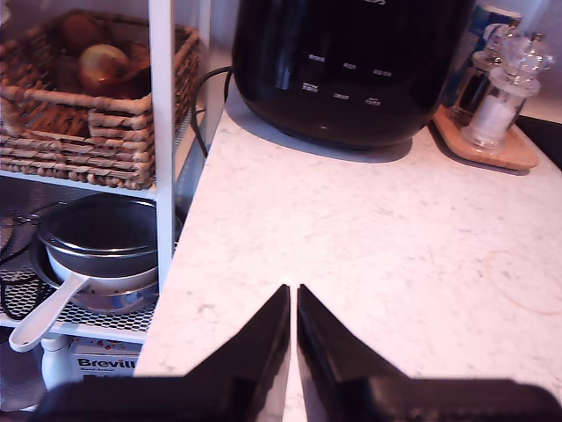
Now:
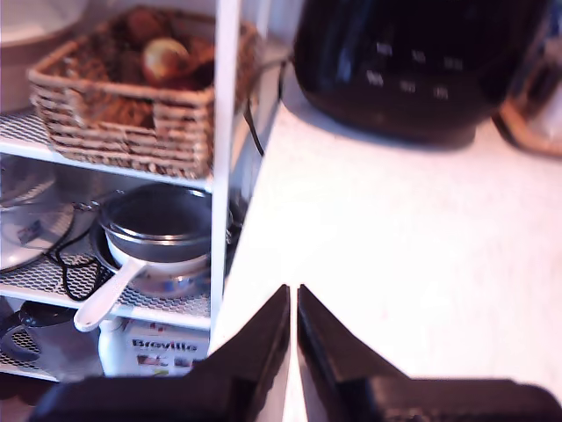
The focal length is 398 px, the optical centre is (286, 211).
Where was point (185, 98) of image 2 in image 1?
[121, 105]
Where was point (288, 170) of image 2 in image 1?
[228, 179]
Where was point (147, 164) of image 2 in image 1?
[84, 175]
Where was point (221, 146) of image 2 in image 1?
[163, 154]
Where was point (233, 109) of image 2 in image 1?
[173, 116]
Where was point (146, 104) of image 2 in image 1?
[84, 112]
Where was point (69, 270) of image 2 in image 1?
[9, 287]
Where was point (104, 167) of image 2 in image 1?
[38, 178]
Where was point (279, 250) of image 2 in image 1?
[215, 259]
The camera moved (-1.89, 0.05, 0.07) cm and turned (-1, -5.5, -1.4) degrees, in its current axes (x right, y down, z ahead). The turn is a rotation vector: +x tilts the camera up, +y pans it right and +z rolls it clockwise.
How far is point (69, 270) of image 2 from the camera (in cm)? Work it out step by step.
Match in image 1: (9, 287)
Lens distortion: small
Corrected for the turn = (9, 287) rotated by (1, 5.5, 1.4) degrees = (61, 270)
Parallax in x = 61 - 69 = -8 px, too small to triangulate
Estimated depth ≈ 72.9 cm
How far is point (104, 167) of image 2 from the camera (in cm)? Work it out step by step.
Match in image 1: (38, 178)
Lens distortion: small
Corrected for the turn = (38, 178) rotated by (1, 5.5, 1.4) degrees = (89, 168)
Parallax in x = 89 - 104 = -15 px
Pixels from centre = 89 - 286 = -197 px
Depth = (focal length × move right - pixels from centre × move ahead) / parallax = (398 × (-1.89) - (-197) × 0.07) / (-15) = (-752.22 - (-13.79)) / (-15) = -738.43 / (-15) = 49.2 cm
